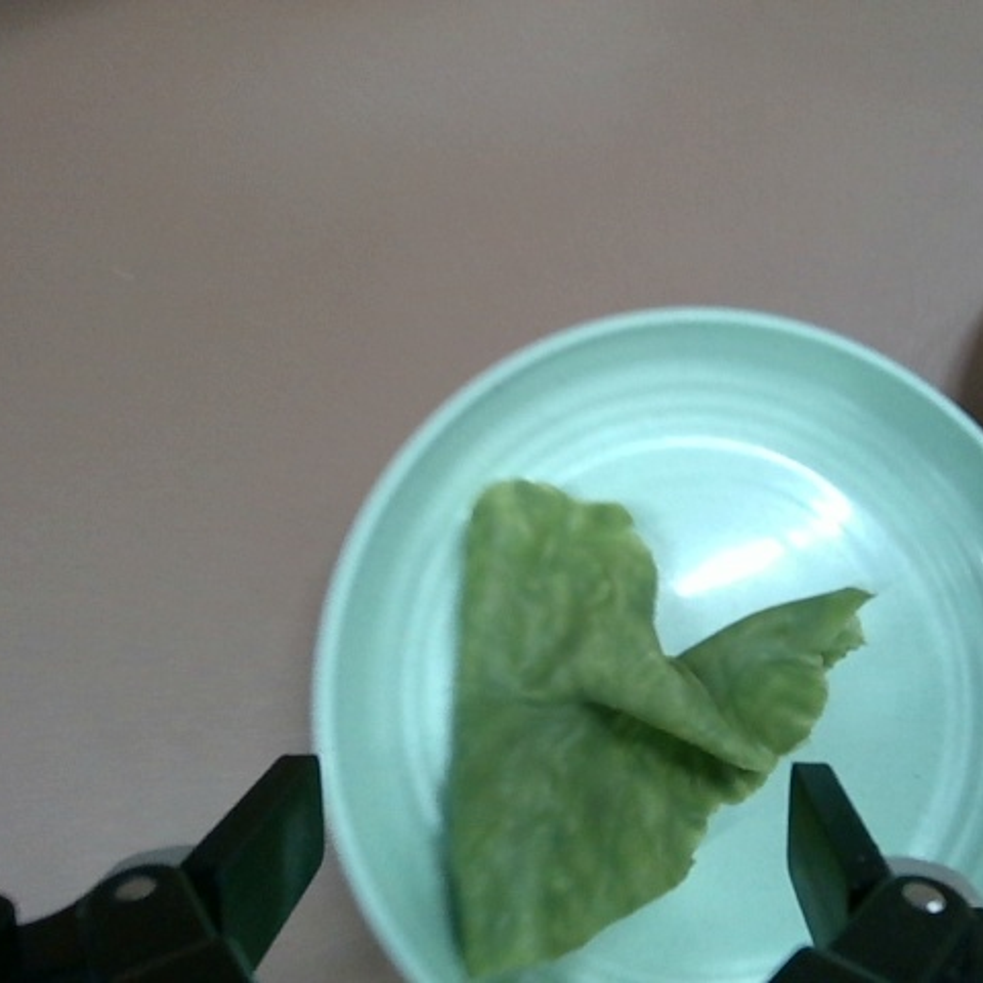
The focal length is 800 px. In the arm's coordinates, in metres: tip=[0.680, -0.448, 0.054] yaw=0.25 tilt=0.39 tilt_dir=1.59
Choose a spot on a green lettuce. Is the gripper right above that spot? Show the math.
Green lettuce: at (603, 746)
Going straight down, the gripper lands at: (553, 790)
Gap right in the picture ≈ 0.013 m
Gap up in the picture ≈ 0.010 m
Picture right, in the arm's axes = (cos(yaw), sin(yaw)) = (cos(0.25), sin(0.25)) = (0.969, 0.247)
Picture up, in the arm's axes = (-sin(yaw), cos(yaw)) = (-0.247, 0.969)
Move = gap right × picture right + gap up × picture up = 0.013 × (0.969, 0.247) + 0.010 × (-0.247, 0.969) = (0.010, 0.013) m
New position = tip + move = (0.680, -0.448) + (0.010, 0.013) = (0.690, -0.435) m
Length of the move = √(0.010² + 0.013²) = 0.016 m
Lined up (within 0.02 m)? 0.016 < 0.02, so yes
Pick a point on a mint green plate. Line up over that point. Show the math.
Mint green plate: at (785, 465)
Going straight down, the gripper lands at: (553, 790)
Gap right in the picture ≈ 0.068 m
Gap up in the picture ≈ 0.088 m
Picture right, in the arm's axes = (cos(yaw), sin(yaw)) = (cos(0.25), sin(0.25)) = (0.969, 0.247)
Picture up, in the arm's axes = (-sin(yaw), cos(yaw)) = (-0.247, 0.969)
Move = gap right × picture right + gap up × picture up = 0.068 × (0.969, 0.247) + 0.088 × (-0.247, 0.969) = (0.044, 0.102) m
New position = tip + move = (0.680, -0.448) + (0.044, 0.102) = (0.724, -0.346) m
Length of the move = √(0.044² + 0.102²) = 0.111 m
Lined up before the move (within 0.02 m)? 0.111 ≥ 0.02, so no
